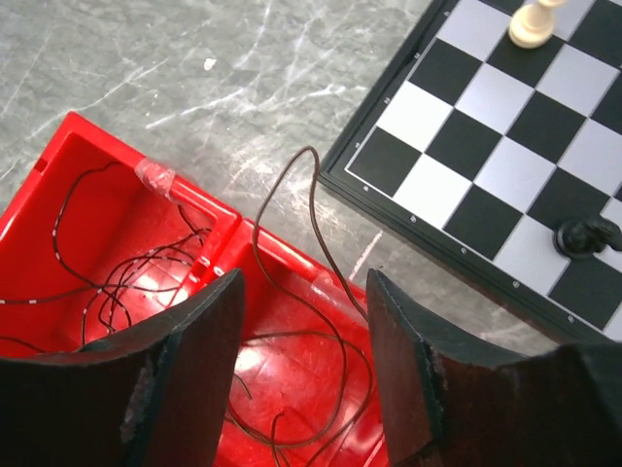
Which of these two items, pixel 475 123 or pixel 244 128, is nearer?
pixel 475 123

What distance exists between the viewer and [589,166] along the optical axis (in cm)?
22.6

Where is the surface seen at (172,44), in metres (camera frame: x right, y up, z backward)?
(-0.115, 0.147, -0.298)

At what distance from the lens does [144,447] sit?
0.226 ft

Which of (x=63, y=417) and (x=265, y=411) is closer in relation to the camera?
(x=63, y=417)

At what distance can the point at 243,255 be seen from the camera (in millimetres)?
191

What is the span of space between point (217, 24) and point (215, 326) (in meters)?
0.271

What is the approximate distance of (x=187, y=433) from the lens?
84 mm

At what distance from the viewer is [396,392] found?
3.52 inches

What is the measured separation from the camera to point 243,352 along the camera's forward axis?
25.9 centimetres

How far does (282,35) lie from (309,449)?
0.960ft

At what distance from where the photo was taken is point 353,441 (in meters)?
0.243

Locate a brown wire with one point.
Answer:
[313, 185]

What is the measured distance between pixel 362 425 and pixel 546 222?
0.169 m

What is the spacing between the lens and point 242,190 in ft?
0.906

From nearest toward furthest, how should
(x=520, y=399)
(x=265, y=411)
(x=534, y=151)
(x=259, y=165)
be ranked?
(x=520, y=399)
(x=534, y=151)
(x=265, y=411)
(x=259, y=165)

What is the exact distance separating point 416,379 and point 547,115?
0.746 ft

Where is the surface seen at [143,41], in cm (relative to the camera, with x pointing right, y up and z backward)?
(-14.0, 15.2, -30.2)
